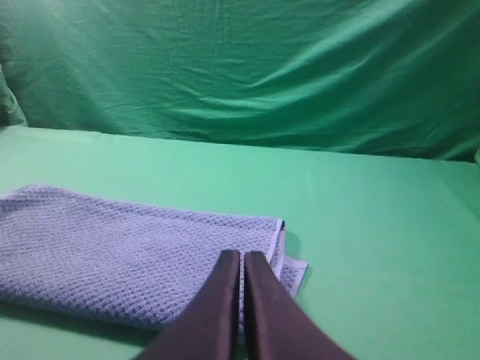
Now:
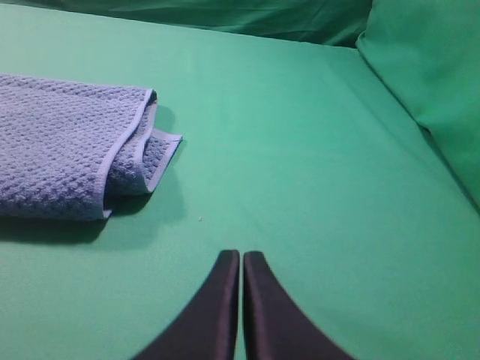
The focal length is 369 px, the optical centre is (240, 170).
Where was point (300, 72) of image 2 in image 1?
[416, 192]
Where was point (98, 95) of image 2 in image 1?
[240, 226]
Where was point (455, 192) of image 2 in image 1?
out of view
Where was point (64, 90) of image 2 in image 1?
[215, 222]
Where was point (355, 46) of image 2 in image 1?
[473, 160]
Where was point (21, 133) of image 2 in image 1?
[188, 263]
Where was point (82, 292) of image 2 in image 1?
out of view
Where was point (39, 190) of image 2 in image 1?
hidden
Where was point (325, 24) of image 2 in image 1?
[439, 140]
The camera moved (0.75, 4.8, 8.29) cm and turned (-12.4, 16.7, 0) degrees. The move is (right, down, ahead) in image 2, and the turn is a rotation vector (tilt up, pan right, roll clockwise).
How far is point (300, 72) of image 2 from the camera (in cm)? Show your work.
In image 1: (416, 192)
Lens distortion: small
Corrected for the turn = (416, 192) rotated by (12.4, -16.7, 0) degrees = (298, 113)
Shift in y = 113 - 72 = 41 px
Pixels from centre = 113 - 170 = -57 px
Depth = (focal length * move down - pixels from centre * move ahead) / shift = (369 * 4.8 - (-57) * 8.29) / 41 = (1771.2 - (-472.53)) / 41 = 2243.73 / 41 = 54.7 cm
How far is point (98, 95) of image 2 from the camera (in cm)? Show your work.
In image 1: (240, 226)
Lens distortion: small
Corrected for the turn = (240, 226) rotated by (12.4, -16.7, 0) degrees = (129, 146)
Shift in y = 146 - 95 = 51 px
Pixels from centre = 146 - 170 = -24 px
Depth = (focal length * move down - pixels from centre * move ahead) / shift = (369 * 4.8 - (-24) * 8.29) / 51 = (1771.2 - (-198.96)) / 51 = 1970.16 / 51 = 38.6 cm
